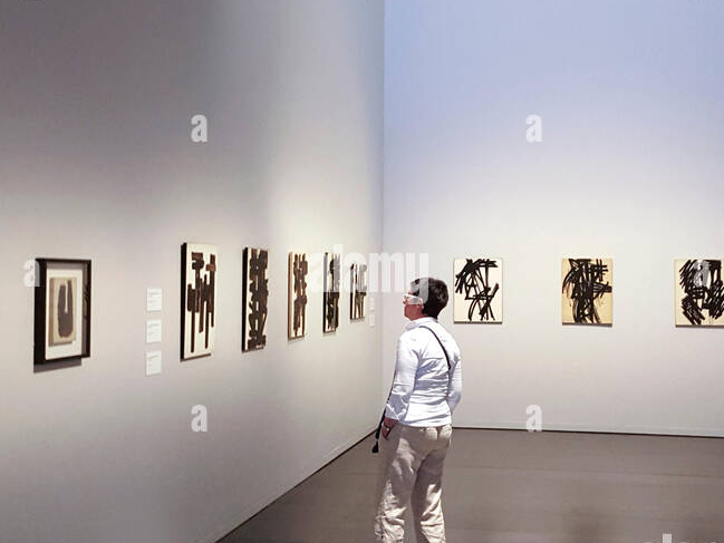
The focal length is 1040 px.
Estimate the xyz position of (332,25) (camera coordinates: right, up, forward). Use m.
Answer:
(-0.43, 3.62, 15.61)

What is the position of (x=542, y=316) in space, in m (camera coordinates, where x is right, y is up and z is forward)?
(3.35, -0.83, 19.29)

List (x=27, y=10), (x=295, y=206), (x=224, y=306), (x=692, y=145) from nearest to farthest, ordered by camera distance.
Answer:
(x=27, y=10), (x=224, y=306), (x=295, y=206), (x=692, y=145)

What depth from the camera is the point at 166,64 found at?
30.3 feet

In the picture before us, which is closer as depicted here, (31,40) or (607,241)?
(31,40)

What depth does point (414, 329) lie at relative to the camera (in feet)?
29.8

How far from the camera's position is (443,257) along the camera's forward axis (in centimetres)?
1974

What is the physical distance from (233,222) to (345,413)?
6.38 metres

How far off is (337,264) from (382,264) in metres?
4.00

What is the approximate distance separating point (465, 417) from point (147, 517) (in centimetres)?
1147

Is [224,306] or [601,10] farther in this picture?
[601,10]

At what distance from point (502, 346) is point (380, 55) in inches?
231

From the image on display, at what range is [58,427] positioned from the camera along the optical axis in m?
7.34

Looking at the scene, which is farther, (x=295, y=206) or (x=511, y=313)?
(x=511, y=313)

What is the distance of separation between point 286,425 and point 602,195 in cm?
874

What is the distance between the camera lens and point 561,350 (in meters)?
19.2

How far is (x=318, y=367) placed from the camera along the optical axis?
14.8m

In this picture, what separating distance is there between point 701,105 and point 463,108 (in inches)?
168

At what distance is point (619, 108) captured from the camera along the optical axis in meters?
19.1

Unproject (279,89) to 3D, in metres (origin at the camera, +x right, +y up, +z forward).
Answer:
(-0.99, 2.19, 12.74)

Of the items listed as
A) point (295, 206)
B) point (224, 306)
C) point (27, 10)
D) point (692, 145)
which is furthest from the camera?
point (692, 145)

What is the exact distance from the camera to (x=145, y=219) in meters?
8.74

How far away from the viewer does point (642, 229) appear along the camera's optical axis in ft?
62.4
